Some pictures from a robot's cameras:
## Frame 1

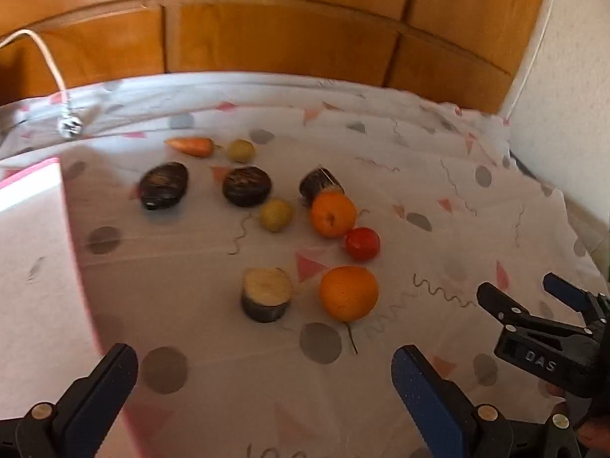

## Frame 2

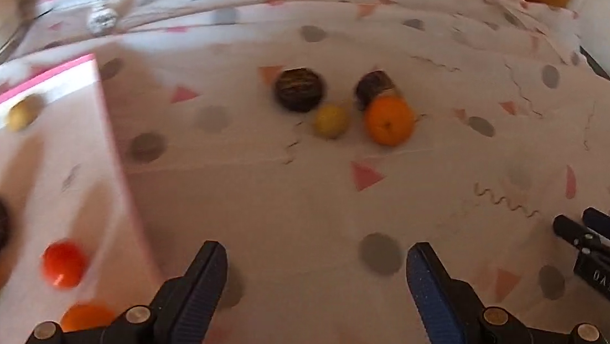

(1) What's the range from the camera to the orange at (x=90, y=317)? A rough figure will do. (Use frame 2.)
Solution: ~5 inches.
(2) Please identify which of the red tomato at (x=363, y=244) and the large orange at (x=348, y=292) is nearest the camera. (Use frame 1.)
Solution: The large orange.
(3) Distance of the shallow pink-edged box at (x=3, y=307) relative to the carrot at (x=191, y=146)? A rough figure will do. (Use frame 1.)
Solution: ~9 inches.
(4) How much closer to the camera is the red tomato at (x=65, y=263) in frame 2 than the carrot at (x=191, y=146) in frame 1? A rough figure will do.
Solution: 6 inches.
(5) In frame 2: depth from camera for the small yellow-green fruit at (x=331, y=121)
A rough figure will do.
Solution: ~10 inches.
